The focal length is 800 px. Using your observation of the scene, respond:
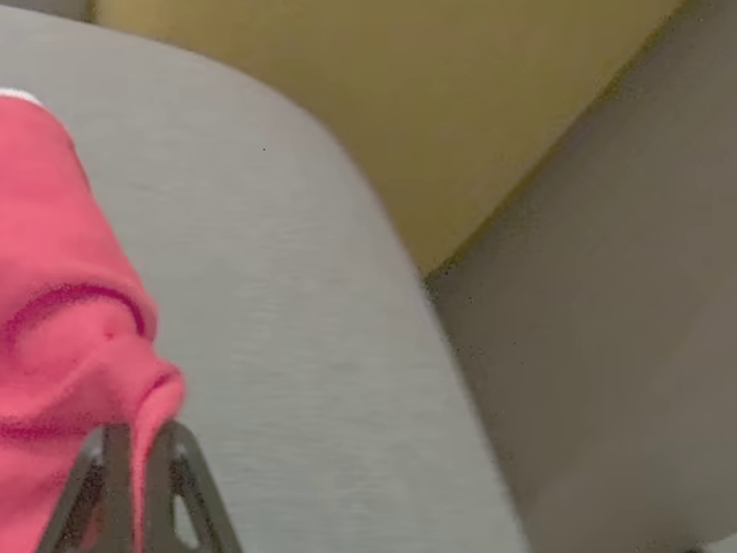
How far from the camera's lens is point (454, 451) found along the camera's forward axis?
298 millimetres

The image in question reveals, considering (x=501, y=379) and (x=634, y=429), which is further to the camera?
(x=501, y=379)

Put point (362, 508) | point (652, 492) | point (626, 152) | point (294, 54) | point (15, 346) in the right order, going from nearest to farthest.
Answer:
point (15, 346), point (362, 508), point (294, 54), point (626, 152), point (652, 492)

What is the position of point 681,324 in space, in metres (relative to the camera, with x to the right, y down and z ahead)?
(0.176, 0.031, 0.535)

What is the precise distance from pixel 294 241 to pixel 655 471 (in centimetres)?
39.5

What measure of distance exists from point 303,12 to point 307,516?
30.3 cm

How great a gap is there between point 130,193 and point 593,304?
0.38 meters

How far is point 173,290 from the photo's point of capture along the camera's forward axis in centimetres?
25.8

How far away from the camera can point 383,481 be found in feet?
0.87

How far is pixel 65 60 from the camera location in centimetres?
31.3

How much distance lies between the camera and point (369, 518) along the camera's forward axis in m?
0.25

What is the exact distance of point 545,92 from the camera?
22.17 inches

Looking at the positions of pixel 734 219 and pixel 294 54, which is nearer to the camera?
pixel 294 54

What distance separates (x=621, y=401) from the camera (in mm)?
559

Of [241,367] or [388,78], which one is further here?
[388,78]

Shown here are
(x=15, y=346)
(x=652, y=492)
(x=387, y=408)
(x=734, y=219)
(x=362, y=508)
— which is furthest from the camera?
(x=652, y=492)

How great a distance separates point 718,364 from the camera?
515mm

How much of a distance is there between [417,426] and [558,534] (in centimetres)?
45.0

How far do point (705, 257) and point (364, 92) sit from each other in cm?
21.5

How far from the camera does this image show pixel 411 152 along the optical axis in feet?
1.83

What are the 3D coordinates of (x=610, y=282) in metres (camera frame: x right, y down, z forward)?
(0.148, 0.006, 0.576)

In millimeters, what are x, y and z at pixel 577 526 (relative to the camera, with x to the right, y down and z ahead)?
(164, 202, 691)

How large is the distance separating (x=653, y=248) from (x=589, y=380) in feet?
0.30
